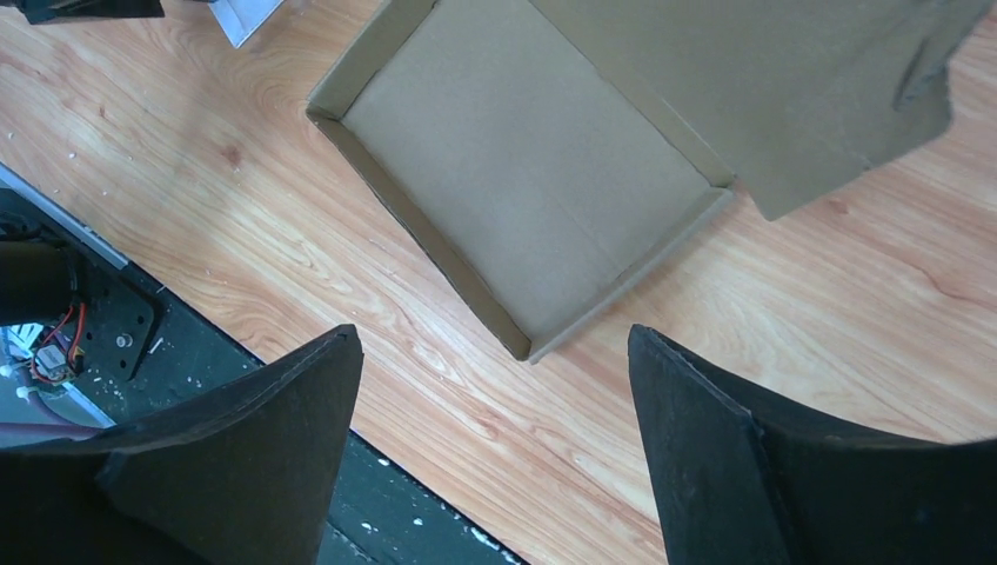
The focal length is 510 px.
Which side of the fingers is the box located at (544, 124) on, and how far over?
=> Right 3.4 centimetres.
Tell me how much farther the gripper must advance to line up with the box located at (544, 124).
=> 16.8 centimetres.
